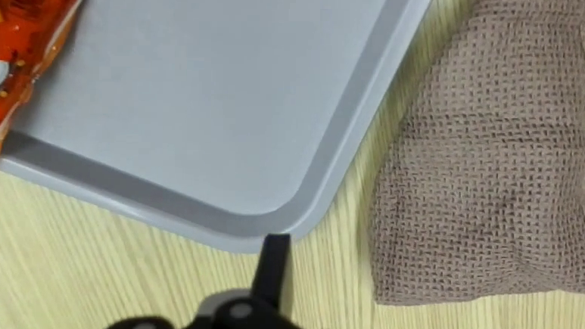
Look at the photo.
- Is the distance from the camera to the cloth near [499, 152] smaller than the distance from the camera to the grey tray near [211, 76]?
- yes
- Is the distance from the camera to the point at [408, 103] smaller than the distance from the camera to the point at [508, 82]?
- no
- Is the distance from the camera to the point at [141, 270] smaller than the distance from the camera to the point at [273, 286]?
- no
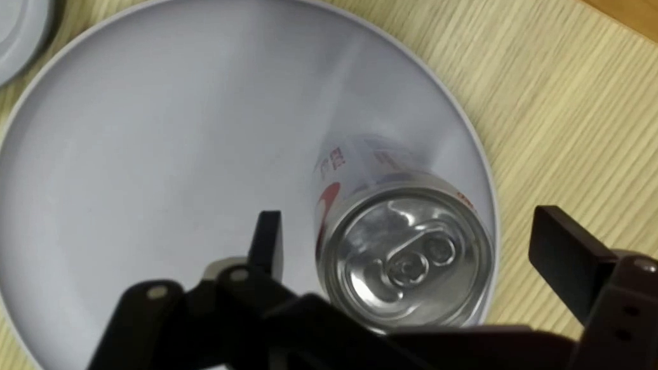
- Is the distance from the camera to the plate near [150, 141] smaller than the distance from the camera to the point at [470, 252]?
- no
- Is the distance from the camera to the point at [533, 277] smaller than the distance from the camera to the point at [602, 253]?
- no
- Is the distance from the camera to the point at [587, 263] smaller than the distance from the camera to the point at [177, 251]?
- yes
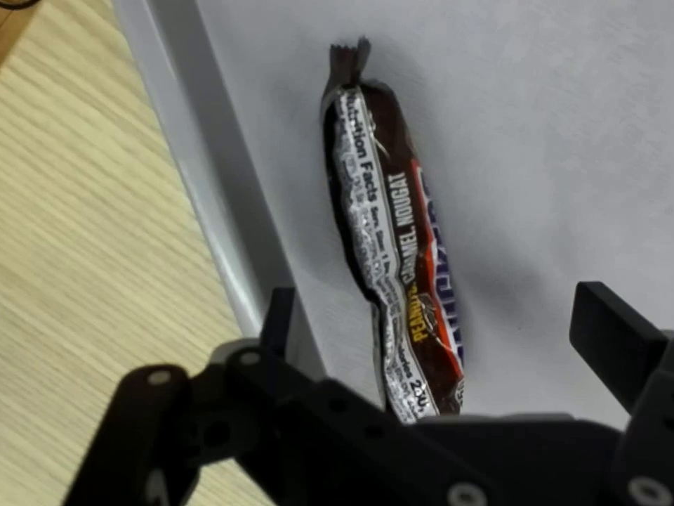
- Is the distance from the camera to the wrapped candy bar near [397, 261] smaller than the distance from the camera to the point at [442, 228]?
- yes
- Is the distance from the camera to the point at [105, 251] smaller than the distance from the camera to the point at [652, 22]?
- no
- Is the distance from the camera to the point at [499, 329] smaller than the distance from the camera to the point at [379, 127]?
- no
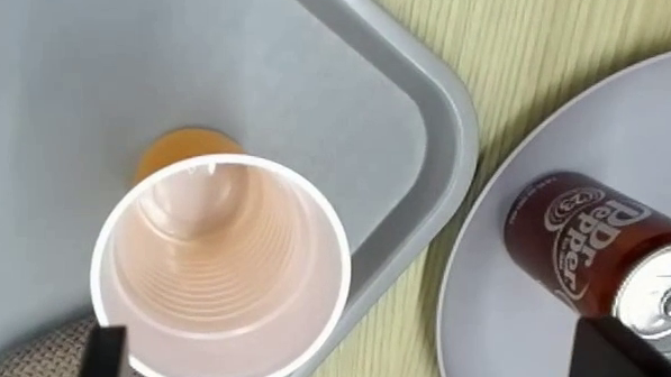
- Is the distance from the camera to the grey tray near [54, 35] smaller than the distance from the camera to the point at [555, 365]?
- yes
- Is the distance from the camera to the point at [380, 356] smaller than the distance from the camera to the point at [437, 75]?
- no
